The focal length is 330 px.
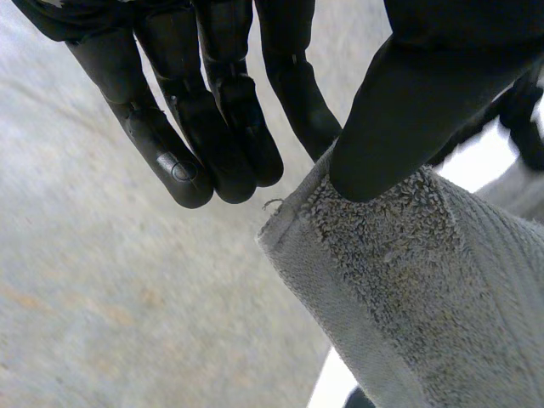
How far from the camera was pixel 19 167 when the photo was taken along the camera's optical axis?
64.1 cm

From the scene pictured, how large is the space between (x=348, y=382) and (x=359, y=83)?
2.343 ft

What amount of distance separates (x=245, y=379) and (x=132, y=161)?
0.514m

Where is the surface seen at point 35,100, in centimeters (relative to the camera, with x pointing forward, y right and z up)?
(66.9, -48.1, 21.5)

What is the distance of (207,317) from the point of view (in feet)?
2.270

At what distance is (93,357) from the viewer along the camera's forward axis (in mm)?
624

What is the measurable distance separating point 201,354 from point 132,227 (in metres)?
0.295

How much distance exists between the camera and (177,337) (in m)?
0.670

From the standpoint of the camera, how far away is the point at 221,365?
2.246 feet

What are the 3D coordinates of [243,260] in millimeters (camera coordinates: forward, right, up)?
(732, -64, -118)

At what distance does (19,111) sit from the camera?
0.658 meters

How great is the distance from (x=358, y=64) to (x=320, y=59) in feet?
0.363

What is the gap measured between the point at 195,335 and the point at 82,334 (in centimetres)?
21.0

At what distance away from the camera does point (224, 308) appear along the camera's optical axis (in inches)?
27.75

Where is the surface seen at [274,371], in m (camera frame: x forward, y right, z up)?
(0.711, 0.003, -0.352)

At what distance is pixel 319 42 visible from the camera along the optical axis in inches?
34.23

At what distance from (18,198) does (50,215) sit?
0.214ft

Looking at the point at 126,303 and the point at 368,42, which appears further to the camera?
the point at 368,42

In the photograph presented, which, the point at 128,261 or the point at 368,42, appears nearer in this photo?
the point at 128,261

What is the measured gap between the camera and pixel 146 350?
2.135 feet

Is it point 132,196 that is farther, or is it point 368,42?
point 368,42
